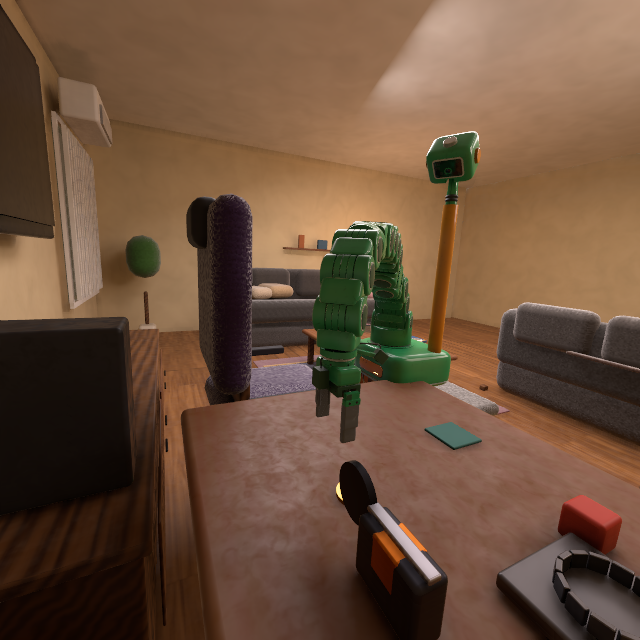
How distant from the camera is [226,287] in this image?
1054 millimetres

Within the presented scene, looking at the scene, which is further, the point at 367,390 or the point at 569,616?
the point at 367,390

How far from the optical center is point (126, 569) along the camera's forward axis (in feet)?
2.431

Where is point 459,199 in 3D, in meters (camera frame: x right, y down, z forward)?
(3.010, -2.600, 6.996)

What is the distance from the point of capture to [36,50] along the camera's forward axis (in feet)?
8.570

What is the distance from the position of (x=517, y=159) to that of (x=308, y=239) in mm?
3504

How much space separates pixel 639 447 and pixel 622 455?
249mm

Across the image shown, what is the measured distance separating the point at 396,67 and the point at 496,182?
471.8 cm

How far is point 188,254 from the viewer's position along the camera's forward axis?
4.897 metres

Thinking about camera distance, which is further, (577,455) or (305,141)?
(305,141)

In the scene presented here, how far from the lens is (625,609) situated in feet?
1.315

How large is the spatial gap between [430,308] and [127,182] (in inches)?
237.21

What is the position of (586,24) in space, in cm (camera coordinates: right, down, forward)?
(182.3, -202.1, 221.7)

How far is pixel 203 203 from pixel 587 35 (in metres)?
3.083

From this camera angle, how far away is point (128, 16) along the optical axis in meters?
2.344

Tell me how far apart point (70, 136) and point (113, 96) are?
1026 millimetres

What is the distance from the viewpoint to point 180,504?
1576 millimetres

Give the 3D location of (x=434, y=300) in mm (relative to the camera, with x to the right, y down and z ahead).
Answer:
(436, -74, 1235)

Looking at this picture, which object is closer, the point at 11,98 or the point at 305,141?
the point at 11,98

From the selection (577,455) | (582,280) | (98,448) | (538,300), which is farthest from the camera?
(538,300)

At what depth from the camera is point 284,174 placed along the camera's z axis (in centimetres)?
529.1

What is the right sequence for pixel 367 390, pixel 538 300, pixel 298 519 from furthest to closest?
pixel 538 300, pixel 367 390, pixel 298 519

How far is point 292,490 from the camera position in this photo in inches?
24.14
